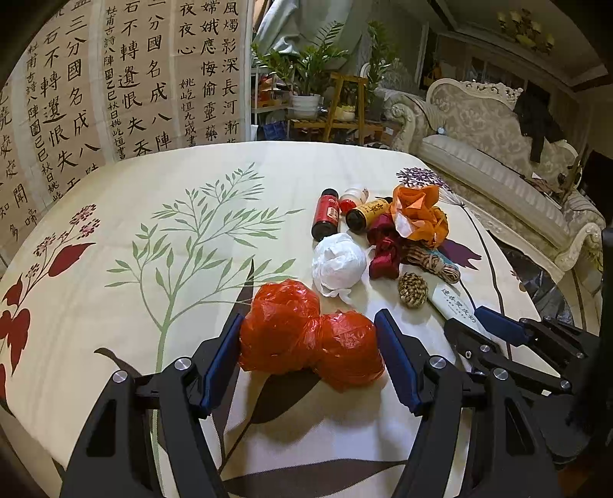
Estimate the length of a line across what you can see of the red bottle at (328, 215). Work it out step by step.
Actual size ≈ 2.1 cm
Endpoints: (315, 214), (338, 216)
Size in the image = √((338 − 315)² + (216 − 214)²) = 23 px
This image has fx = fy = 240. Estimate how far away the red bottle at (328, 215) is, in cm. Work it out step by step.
Depth = focal length × actual size / size in the image = 240 × 2.1 / 23 = 21.9 cm
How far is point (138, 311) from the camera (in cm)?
14.2
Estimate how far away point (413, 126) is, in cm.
127.6
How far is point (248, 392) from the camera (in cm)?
11.7
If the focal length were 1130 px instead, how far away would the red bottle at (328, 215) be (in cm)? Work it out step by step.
Depth = focal length × actual size / size in the image = 1130 × 2.1 / 23 = 103.2 cm
